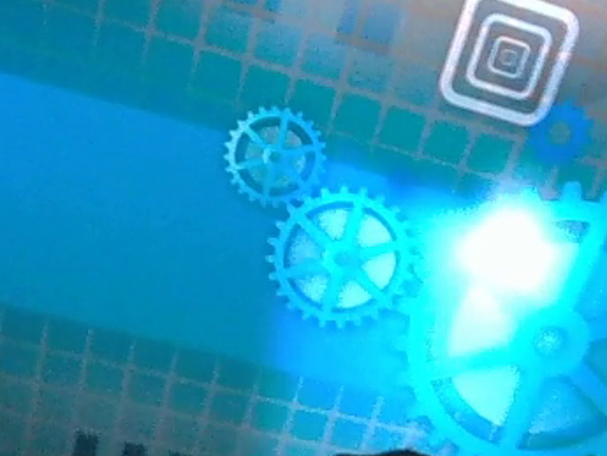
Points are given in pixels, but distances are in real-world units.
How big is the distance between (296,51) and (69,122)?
0.184 meters

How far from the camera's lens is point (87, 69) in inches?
20.87

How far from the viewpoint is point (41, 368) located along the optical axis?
0.597 m

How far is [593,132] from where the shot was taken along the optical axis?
0.548m

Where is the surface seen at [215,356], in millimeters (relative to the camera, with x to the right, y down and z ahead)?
(-77, 113, 597)

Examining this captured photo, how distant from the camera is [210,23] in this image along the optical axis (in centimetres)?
52.3

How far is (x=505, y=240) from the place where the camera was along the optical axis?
572 mm

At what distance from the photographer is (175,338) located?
0.592m

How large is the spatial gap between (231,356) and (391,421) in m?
0.159

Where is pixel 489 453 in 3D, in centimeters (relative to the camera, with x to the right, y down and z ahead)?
(17.6, 21.2, 62.8)

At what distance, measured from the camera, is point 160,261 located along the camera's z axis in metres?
0.573

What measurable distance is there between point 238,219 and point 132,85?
131 millimetres

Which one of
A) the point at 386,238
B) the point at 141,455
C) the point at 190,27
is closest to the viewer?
the point at 190,27

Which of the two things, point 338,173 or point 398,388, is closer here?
point 338,173

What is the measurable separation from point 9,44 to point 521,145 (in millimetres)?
402

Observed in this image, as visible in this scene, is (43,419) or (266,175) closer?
(266,175)

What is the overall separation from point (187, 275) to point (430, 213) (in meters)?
0.209

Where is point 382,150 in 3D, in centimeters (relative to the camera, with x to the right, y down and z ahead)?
(6.4, -6.1, 55.1)

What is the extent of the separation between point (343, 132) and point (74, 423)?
35.1 centimetres

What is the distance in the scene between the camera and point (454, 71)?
53.4 cm

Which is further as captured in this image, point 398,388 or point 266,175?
point 398,388

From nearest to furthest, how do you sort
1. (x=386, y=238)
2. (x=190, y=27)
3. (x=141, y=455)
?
1. (x=190, y=27)
2. (x=386, y=238)
3. (x=141, y=455)

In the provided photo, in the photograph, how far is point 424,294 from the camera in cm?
58.5
